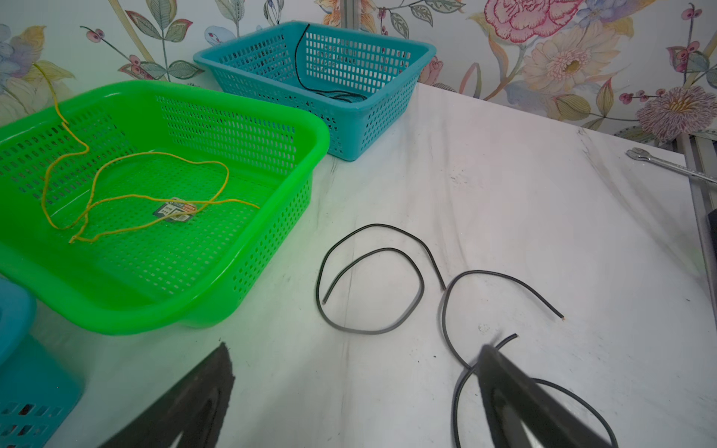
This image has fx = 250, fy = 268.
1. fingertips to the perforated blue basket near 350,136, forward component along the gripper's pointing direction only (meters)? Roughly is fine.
0.30 meters
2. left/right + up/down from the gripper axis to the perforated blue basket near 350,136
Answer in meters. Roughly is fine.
left by 0.01 meters and up by 0.03 meters
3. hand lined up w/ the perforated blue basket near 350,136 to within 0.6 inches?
no
